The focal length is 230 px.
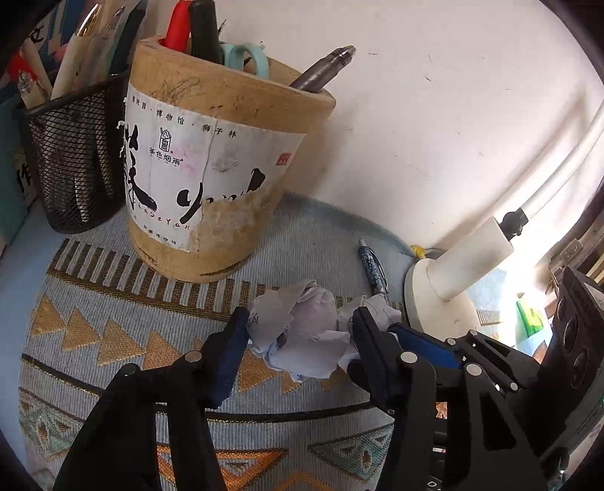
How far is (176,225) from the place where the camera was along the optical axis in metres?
0.091

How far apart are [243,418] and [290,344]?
2.12 inches

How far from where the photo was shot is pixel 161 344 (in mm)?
102

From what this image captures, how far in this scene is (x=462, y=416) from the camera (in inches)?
1.79

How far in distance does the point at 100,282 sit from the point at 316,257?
0.532 feet

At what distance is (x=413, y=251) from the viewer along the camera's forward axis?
262 mm

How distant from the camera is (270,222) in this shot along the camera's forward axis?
0.187m

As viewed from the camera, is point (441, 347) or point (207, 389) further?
point (441, 347)

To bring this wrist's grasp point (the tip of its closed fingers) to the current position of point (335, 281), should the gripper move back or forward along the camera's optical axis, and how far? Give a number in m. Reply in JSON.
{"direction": "forward", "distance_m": 0.054}

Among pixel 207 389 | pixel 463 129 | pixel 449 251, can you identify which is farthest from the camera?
pixel 449 251

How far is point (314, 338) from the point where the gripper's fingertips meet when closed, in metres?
0.032

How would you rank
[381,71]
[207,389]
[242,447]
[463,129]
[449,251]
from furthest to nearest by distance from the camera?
[449,251], [463,129], [381,71], [242,447], [207,389]

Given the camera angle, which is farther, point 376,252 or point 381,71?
point 376,252

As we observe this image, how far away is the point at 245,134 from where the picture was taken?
6.7 cm

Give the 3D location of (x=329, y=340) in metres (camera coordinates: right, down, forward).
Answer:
(0.014, 0.040, 0.099)

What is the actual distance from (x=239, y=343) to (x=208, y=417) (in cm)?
5.0

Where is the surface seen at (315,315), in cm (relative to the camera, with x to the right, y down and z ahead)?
(0.8, 3.0, 10.7)

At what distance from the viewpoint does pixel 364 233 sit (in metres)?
0.231

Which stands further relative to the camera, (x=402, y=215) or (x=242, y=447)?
(x=402, y=215)

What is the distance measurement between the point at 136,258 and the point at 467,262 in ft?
0.921

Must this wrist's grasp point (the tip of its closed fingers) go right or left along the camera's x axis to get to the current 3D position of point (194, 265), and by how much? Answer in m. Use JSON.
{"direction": "left", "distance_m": 0.056}

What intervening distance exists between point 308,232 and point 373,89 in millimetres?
130

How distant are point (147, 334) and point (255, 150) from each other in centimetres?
10.8

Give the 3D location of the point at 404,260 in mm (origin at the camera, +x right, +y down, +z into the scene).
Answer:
(121, 10, 247)

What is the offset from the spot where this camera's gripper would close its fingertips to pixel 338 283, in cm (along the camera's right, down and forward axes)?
(3.2, -1.0, 5.5)

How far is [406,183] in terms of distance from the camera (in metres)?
0.200

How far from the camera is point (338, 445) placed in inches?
4.16
